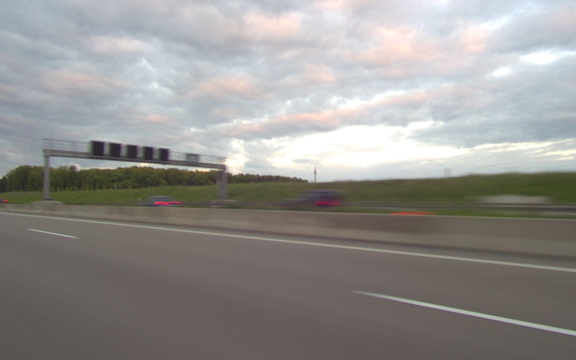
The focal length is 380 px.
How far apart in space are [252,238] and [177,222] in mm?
6870

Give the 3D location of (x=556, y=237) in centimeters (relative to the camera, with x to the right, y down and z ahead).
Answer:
(578, 120, 789)

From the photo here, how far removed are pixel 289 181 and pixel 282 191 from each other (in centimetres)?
461

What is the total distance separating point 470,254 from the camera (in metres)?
8.57

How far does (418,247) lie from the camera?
9.66 metres

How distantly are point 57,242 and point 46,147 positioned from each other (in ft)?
95.4

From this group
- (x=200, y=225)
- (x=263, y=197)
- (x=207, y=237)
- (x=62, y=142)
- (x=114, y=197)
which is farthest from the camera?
(x=114, y=197)

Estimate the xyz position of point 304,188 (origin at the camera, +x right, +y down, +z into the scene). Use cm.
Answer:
(206, 99, 4579)

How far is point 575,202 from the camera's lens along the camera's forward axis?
2516cm

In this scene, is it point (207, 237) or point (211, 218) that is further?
point (211, 218)

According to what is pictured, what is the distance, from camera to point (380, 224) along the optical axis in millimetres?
10872

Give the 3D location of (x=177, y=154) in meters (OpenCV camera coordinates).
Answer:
(-13.56, -3.03, 47.51)

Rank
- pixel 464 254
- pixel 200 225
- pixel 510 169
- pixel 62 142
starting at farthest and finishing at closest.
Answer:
pixel 62 142 > pixel 510 169 > pixel 200 225 > pixel 464 254

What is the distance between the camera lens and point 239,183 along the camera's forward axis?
57987mm

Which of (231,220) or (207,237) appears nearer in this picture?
(207,237)

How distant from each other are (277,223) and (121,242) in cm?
517

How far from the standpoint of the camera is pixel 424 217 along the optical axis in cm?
999

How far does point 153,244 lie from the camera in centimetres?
1186

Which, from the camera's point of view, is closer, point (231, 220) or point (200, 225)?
point (231, 220)

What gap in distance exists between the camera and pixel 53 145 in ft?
124

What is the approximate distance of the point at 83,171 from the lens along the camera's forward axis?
3963 cm

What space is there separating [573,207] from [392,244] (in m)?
18.2

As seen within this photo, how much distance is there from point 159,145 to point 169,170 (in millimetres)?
2989
